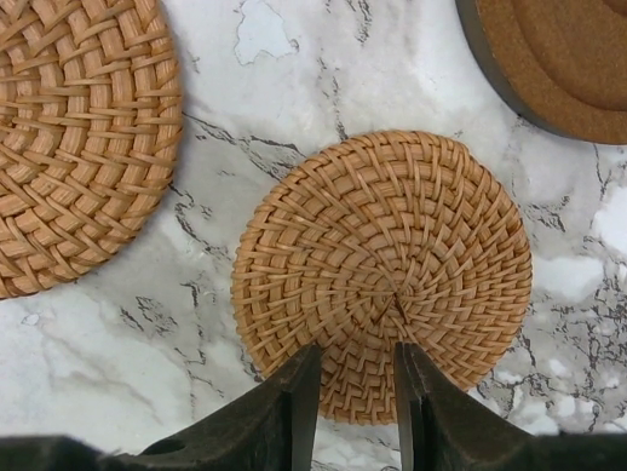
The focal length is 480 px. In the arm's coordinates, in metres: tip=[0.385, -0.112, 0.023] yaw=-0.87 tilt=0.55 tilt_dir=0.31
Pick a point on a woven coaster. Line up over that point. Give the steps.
Woven coaster: pixel (390, 241)
Where the gripper would land: (353, 345)
Error right in the picture ≈ 0.011 m
Error up in the picture ≈ 0.034 m
Picture right, in the arm's axes = (cos(yaw), sin(yaw)) = (cos(-0.87), sin(-0.87)) = (0.645, -0.764)
Picture up, in the arm's axes = (-sin(yaw), cos(yaw)) = (0.764, 0.645)
Move = error right × picture right + error up × picture up = 0.011 × (0.645, -0.764) + 0.034 × (0.764, 0.645) = (0.033, 0.014) m
New position = tip + move = (0.385, -0.112) + (0.033, 0.014) = (0.418, -0.098) m
Distance to move = √(0.033² + 0.014²) = 0.036 m
Lined up already (within 0.02 m)? 0.036 ≥ 0.02, so no
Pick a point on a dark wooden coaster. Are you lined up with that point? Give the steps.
Dark wooden coaster: pixel (599, 70)
Where the gripper would land: (353, 345)
Error right in the picture ≈ 0.073 m
Error up in the picture ≈ 0.081 m
Picture right, in the arm's axes = (cos(yaw), sin(yaw)) = (cos(-0.87), sin(-0.87)) = (0.645, -0.764)
Picture up, in the arm's axes = (-sin(yaw), cos(yaw)) = (0.764, 0.645)
Move = error right × picture right + error up × picture up = 0.073 × (0.645, -0.764) + 0.081 × (0.764, 0.645) = (0.109, -0.004) m
New position = tip + move = (0.385, -0.112) + (0.109, -0.004) = (0.494, -0.116) m
Distance to move = √(0.109² + (-0.004)²) = 0.109 m
Lined up (within 0.02 m)? 0.109 ≥ 0.02, so no
